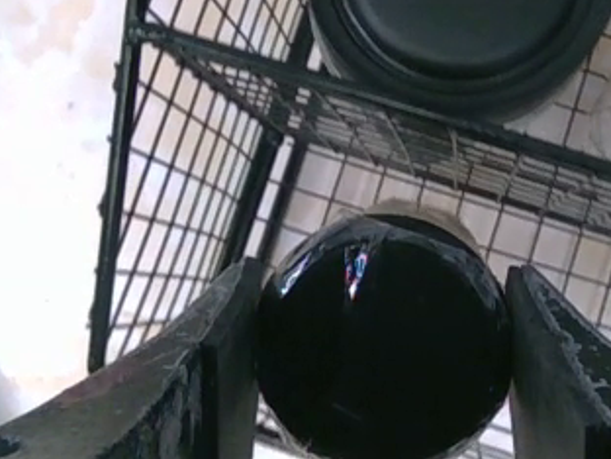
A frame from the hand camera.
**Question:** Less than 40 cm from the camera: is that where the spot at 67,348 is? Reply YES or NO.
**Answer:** YES

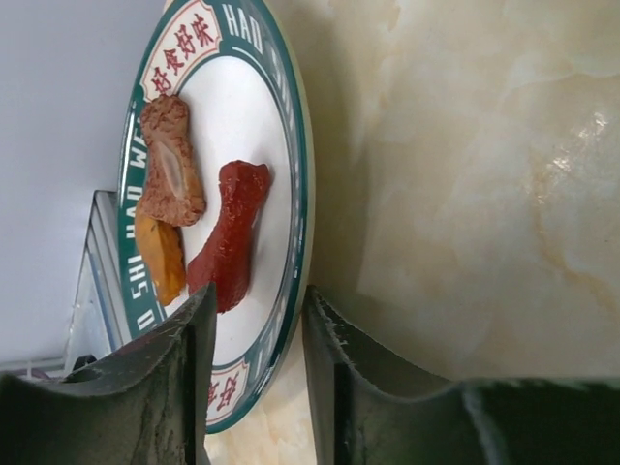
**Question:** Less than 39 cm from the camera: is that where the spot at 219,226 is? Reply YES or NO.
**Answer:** YES

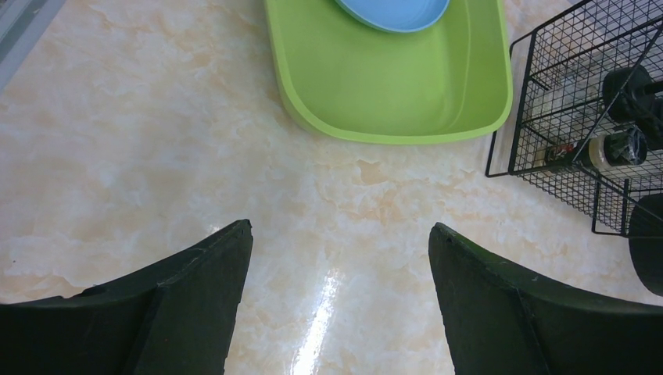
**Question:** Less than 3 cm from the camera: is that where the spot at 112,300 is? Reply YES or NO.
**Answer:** NO

